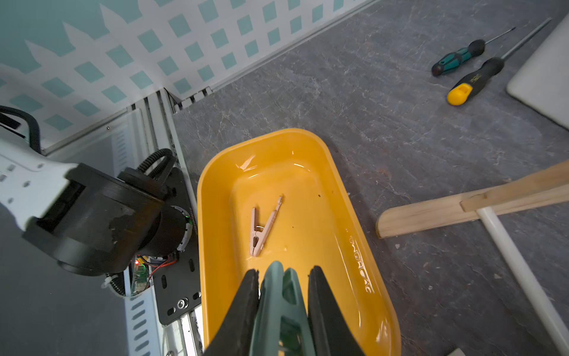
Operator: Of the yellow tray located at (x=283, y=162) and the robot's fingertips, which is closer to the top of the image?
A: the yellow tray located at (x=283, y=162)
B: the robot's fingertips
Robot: A: the yellow tray located at (x=283, y=162)
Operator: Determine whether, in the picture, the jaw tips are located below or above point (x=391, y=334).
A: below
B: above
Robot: B: above
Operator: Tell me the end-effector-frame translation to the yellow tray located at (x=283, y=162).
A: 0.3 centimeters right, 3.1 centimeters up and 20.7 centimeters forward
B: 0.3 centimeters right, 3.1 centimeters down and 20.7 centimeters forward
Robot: B: 0.3 centimeters right, 3.1 centimeters down and 20.7 centimeters forward
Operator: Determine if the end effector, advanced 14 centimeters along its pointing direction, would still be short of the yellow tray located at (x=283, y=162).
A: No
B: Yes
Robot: B: Yes
